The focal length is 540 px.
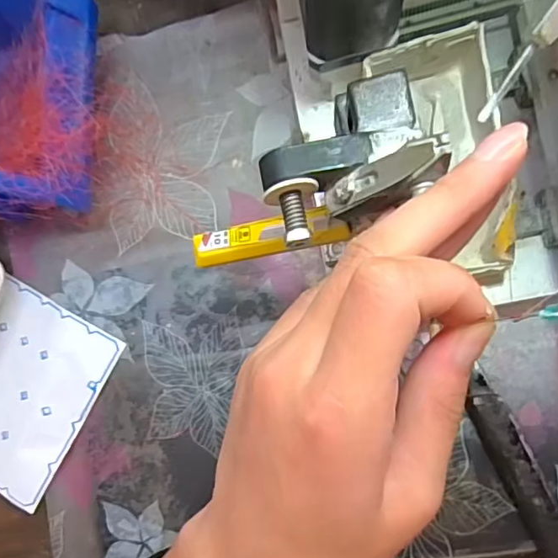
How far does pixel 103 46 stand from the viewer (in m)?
0.353

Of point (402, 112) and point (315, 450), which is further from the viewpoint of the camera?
point (402, 112)

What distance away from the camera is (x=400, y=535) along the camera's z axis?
0.525 feet

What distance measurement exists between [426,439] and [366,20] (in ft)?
0.590

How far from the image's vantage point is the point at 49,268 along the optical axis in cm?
33.3

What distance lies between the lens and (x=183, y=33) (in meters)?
0.352

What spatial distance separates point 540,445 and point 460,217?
193 millimetres

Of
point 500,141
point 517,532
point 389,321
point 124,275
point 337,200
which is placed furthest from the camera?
point 124,275

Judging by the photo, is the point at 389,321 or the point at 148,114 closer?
the point at 389,321

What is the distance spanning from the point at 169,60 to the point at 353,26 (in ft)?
0.456

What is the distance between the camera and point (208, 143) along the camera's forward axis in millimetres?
341

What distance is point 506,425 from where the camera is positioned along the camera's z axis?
28.4 centimetres

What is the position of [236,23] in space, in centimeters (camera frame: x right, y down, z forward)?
(-2.7, -14.6, 34.9)

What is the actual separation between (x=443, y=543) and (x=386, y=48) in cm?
25.3

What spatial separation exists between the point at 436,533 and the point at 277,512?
0.170 metres

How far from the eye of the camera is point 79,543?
300mm

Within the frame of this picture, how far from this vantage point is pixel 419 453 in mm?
163

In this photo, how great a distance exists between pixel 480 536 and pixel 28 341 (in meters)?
0.290

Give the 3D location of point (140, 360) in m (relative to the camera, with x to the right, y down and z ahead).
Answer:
(-0.084, 0.052, 0.318)

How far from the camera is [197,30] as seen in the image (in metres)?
0.351

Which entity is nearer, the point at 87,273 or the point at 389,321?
the point at 389,321

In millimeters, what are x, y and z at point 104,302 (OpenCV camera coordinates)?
(-108, 18, 326)

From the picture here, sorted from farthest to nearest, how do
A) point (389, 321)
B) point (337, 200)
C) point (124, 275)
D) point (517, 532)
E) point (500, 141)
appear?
point (124, 275), point (517, 532), point (337, 200), point (500, 141), point (389, 321)
